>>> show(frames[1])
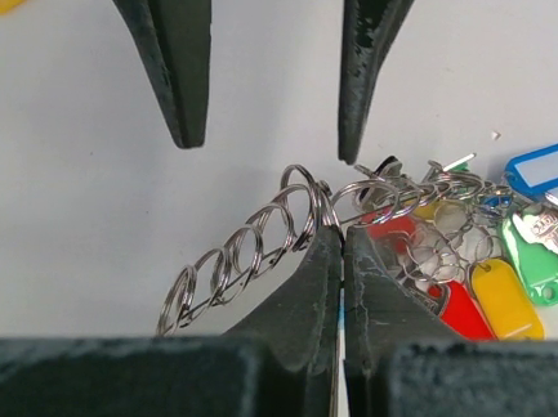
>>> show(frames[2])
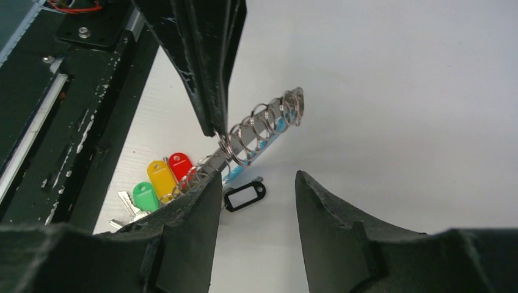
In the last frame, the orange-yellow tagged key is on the left.
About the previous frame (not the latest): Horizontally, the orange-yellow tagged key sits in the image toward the right.
